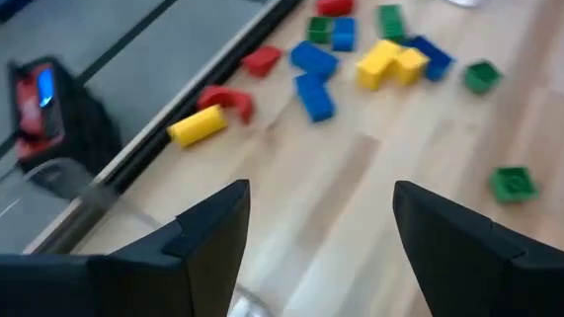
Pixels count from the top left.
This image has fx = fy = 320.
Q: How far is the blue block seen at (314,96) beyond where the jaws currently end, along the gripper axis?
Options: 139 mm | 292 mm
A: 292 mm
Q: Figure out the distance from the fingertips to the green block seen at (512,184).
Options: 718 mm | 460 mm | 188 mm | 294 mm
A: 294 mm
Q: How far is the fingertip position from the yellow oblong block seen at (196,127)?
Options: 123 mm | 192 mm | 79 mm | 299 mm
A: 299 mm
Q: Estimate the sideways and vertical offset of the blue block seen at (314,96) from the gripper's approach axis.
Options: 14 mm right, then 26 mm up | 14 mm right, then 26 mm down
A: 14 mm right, then 26 mm down
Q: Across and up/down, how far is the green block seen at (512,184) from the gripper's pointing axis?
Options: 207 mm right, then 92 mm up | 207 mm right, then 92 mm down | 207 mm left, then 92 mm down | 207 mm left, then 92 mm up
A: 207 mm right, then 92 mm down
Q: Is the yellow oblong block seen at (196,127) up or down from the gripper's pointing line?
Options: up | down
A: down
